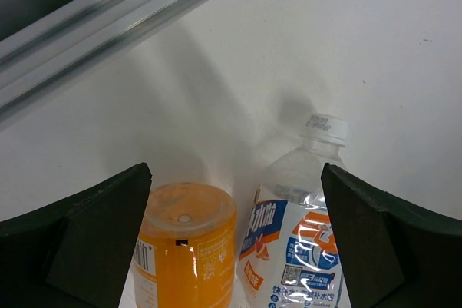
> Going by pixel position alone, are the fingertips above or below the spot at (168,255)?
above
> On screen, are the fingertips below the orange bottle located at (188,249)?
no
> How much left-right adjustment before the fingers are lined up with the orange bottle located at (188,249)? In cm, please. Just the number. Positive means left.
+2.5
